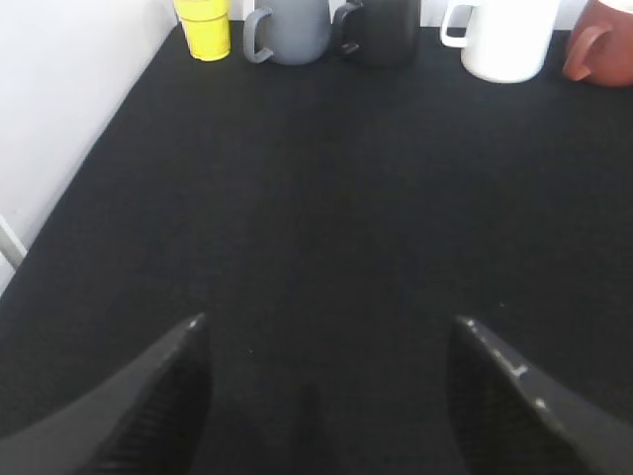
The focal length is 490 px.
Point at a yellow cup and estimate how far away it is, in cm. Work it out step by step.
Location: (204, 28)
Endpoints: (184, 31), (229, 31)
Size in the image = 229 - 184 = 45 px
Actual size: about 5.0 cm
Depth = focal length * actual size / size in the image = 490 * 5.0 / 45 = 54.4 cm
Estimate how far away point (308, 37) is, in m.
0.531
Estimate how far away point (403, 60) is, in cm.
53.9
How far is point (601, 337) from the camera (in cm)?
30.7
